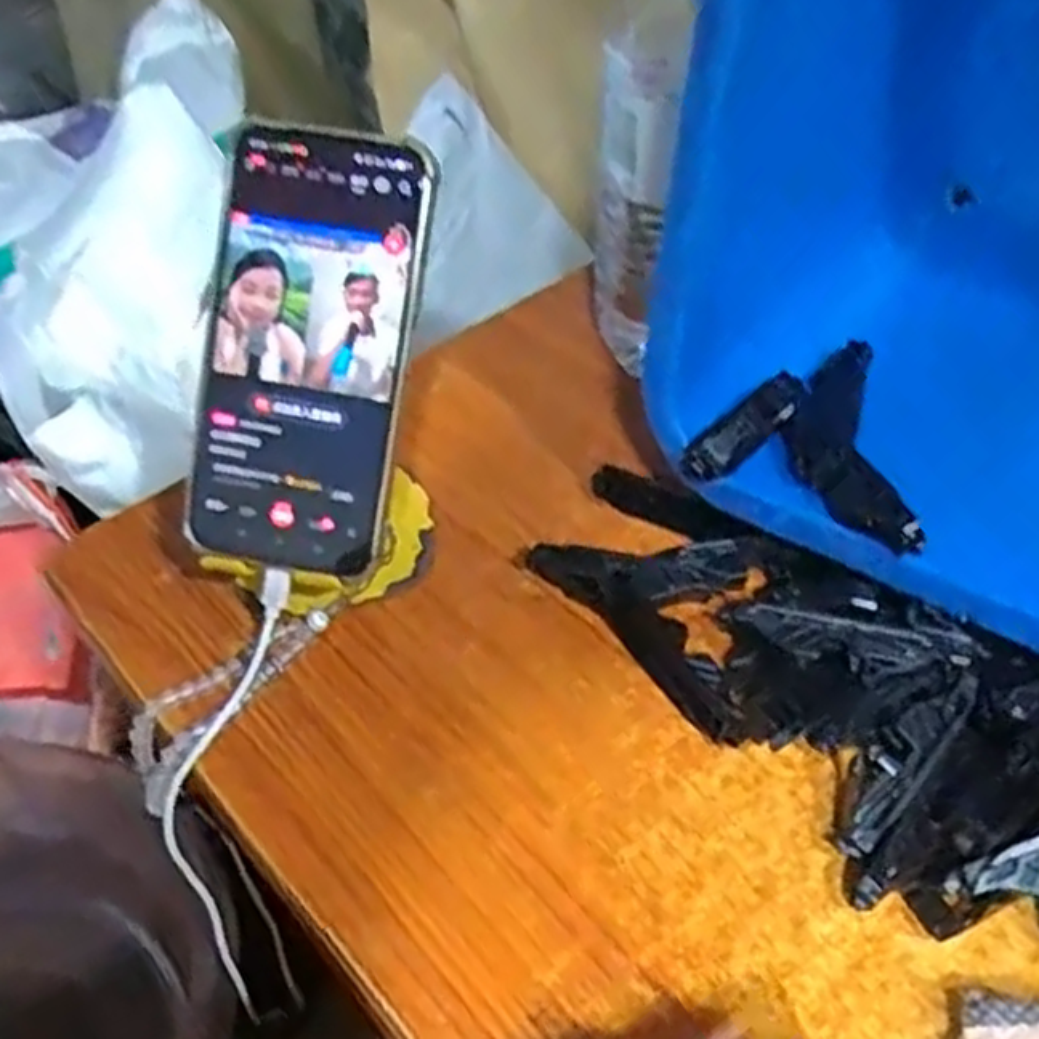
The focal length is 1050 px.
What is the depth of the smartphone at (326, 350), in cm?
40.6
